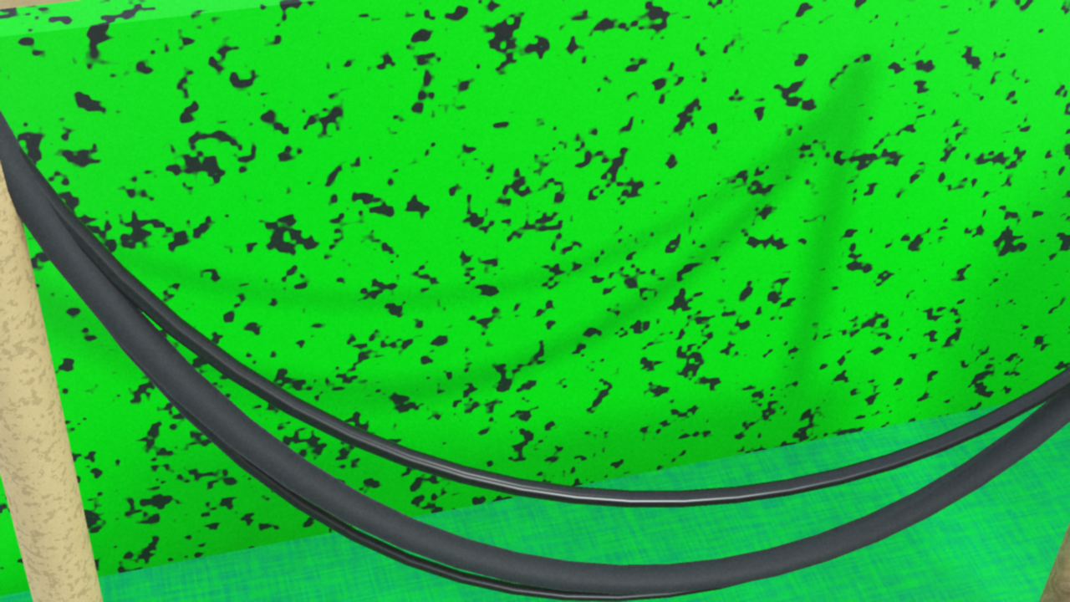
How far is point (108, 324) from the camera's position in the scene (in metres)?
0.513

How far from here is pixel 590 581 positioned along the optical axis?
2.135 feet

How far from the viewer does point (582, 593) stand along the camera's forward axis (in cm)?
66.2

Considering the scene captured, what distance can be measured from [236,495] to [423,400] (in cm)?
10.6

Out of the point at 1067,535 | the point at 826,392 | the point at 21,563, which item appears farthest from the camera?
the point at 826,392

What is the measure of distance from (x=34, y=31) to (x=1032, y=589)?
0.566m

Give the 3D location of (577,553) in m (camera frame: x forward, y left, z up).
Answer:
(0.868, -0.022, -0.133)

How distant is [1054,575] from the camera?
72.4 centimetres

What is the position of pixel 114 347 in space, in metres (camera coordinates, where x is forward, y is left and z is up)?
(0.748, 0.190, -0.021)

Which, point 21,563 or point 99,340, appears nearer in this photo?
point 99,340

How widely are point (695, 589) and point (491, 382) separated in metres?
0.201

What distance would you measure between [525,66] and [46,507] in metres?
0.282

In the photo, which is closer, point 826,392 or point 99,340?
point 99,340

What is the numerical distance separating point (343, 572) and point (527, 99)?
0.917 ft

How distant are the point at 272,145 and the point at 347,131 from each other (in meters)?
0.032

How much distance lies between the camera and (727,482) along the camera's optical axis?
0.911m

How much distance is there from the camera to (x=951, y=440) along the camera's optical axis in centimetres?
64.3

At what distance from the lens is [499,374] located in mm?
830

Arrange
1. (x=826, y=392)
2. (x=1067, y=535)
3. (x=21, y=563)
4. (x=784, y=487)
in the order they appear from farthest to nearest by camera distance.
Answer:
1. (x=826, y=392)
2. (x=21, y=563)
3. (x=1067, y=535)
4. (x=784, y=487)

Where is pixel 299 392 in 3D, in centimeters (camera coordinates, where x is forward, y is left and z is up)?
(79.9, 11.4, -4.4)

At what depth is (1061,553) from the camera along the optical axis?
716 millimetres

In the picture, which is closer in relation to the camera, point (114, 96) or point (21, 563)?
point (114, 96)

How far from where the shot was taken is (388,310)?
2.560ft
